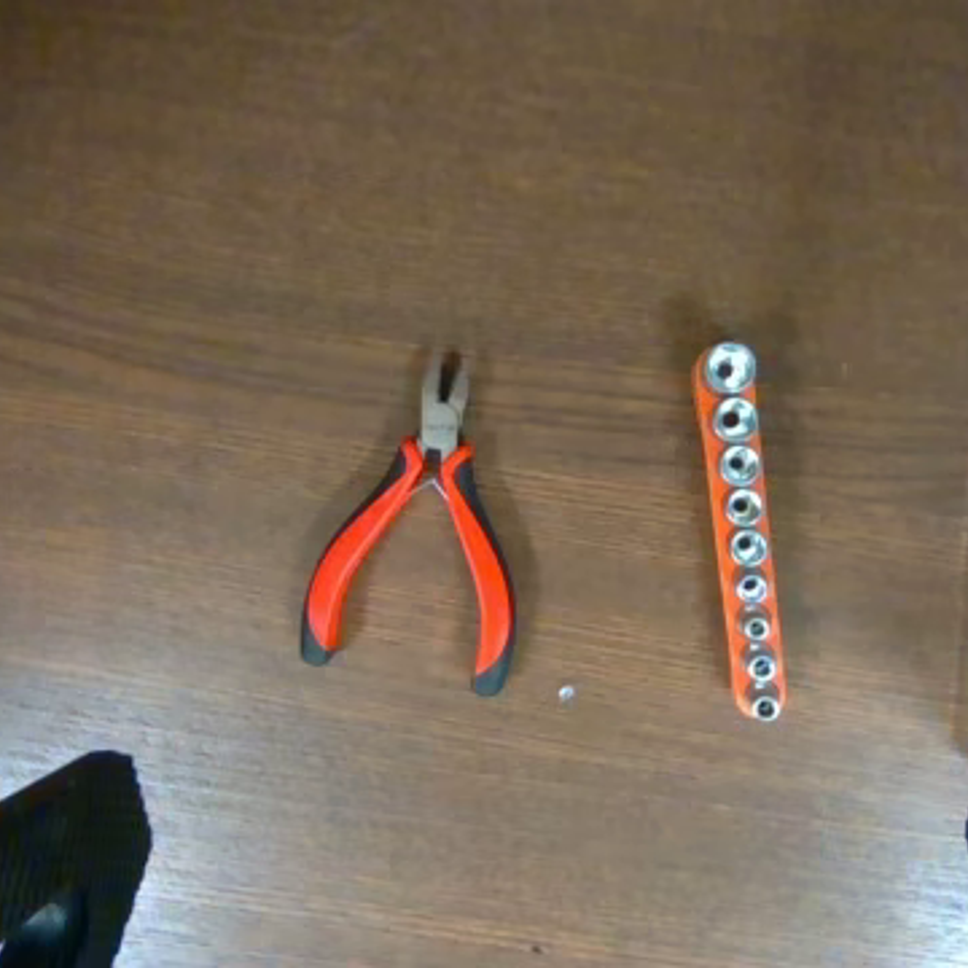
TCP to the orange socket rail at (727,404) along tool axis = 182 millimetres
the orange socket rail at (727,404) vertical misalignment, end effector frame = 24 millimetres down
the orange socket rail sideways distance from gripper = 50 millimetres to the right
